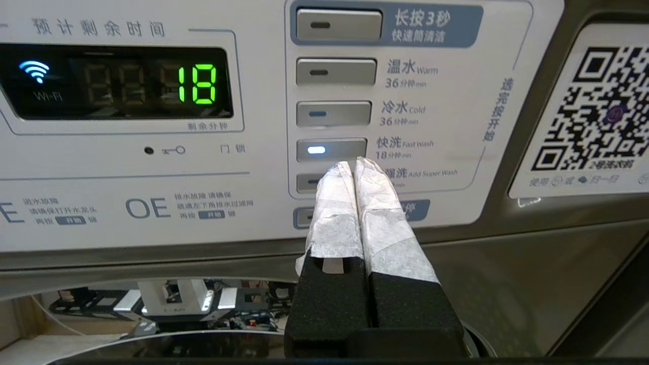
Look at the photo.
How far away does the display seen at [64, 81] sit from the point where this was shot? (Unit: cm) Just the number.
11.3
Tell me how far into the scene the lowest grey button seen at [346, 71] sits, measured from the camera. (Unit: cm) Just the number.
12.3
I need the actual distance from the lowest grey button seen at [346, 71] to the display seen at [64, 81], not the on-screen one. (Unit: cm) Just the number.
9.8
